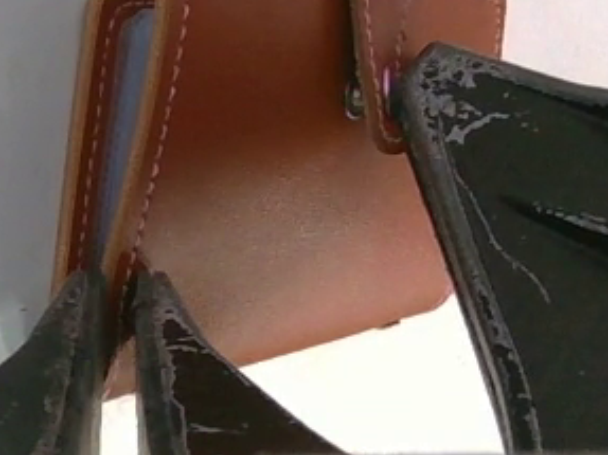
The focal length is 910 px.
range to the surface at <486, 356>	14.3 centimetres.
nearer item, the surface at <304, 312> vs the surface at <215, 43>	The surface at <215, 43>.
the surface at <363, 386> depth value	24.0 centimetres.
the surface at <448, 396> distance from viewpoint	28.2 centimetres.
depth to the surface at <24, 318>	14.5 centimetres.
